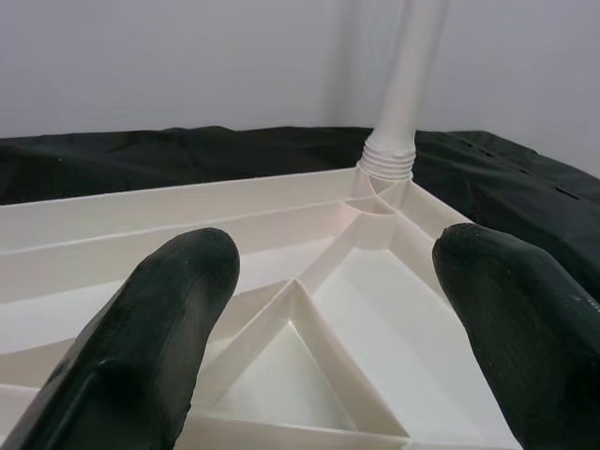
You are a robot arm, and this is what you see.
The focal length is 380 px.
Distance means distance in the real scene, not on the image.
**Question:** How far off is point 372,146 from point 166,153?
**Answer:** 0.195 m

**Question:** At what distance from the camera does point 372,146 appear?
**Answer:** 0.340 m

**Question:** What is the range offset of point 350,79 behind point 166,153?
**Answer:** 0.113 m

**Question:** Give the depth of point 321,422 relative to the camera.
**Answer:** 0.170 m

**Question:** Point 500,205 is how far from point 350,79?
**Answer:** 0.237 m

